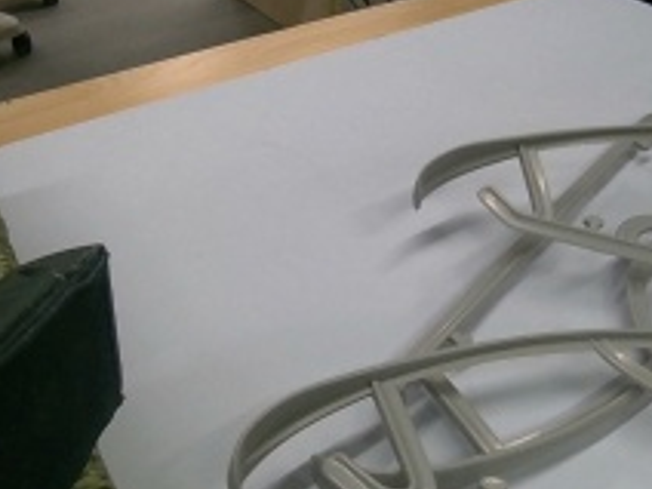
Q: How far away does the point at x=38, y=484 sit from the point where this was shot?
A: Around 7.4 centimeters.
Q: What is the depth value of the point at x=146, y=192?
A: Around 39.6 centimeters.
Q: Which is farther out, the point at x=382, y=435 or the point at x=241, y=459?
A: The point at x=382, y=435.
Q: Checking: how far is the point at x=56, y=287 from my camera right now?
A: Around 8.0 centimeters.
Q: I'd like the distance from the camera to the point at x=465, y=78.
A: Around 51.6 centimeters.
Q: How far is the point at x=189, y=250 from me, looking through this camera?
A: Around 35.8 centimeters.
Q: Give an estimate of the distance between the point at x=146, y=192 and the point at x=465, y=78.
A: Around 26.6 centimeters.
